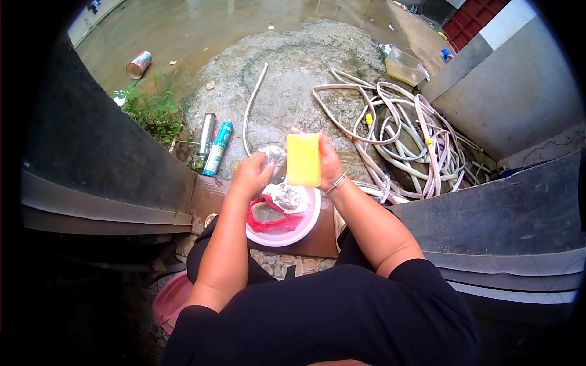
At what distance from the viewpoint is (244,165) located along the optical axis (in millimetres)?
370

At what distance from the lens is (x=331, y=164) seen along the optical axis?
35.6 centimetres

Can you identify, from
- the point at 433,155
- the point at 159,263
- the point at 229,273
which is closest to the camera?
the point at 229,273

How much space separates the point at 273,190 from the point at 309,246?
289 millimetres

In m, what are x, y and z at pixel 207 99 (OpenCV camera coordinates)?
(-0.590, -0.527, 0.899)

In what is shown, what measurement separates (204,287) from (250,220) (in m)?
0.475

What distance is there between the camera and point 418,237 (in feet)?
1.895

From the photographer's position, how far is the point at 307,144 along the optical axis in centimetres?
35.6

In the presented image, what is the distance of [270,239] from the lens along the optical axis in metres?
0.686

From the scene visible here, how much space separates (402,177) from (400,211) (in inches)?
13.40

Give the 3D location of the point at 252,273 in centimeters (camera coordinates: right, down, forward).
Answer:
(-14.7, 22.3, 44.7)

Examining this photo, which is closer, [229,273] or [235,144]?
[229,273]

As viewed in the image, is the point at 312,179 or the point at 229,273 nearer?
the point at 229,273

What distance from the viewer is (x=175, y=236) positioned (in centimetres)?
67.2

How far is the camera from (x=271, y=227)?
0.746m

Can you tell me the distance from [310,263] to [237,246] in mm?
562

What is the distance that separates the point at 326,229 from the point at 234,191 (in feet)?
1.790

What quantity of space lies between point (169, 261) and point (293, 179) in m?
0.758

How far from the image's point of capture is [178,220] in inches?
22.37

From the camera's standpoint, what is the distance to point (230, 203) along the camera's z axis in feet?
1.102

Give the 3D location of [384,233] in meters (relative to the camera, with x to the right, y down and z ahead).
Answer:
(0.142, 0.083, 0.324)

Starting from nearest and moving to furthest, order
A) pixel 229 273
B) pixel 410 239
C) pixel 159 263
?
pixel 229 273
pixel 410 239
pixel 159 263
